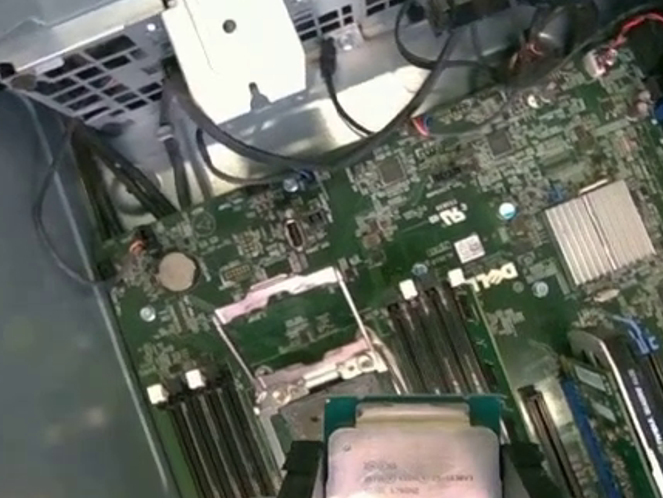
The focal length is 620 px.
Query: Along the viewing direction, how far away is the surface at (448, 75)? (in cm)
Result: 33.1 centimetres
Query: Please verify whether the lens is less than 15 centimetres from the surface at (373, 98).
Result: no
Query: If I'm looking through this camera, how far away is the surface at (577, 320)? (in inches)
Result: 12.2 inches
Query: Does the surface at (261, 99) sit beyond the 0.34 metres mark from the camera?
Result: no
